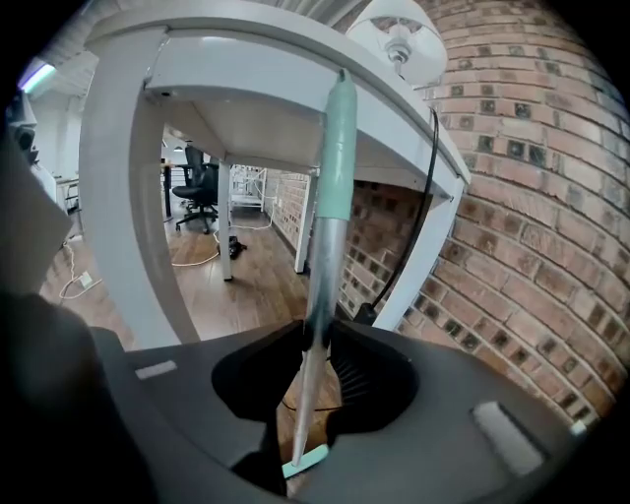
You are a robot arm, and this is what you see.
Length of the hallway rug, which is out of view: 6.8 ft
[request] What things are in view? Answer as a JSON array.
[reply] ["table", "lamp", "brick wall", "office chair", "wood floor", "cables", "long-handled tool", "gripper"]
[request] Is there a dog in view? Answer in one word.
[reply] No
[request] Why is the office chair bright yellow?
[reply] The office chair is actually black, not yellow.
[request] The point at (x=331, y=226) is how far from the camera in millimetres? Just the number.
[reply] 86
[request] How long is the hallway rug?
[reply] 6.8 ft
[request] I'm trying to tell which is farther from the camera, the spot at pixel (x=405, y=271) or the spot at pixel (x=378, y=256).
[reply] spot at pixel (x=378, y=256)
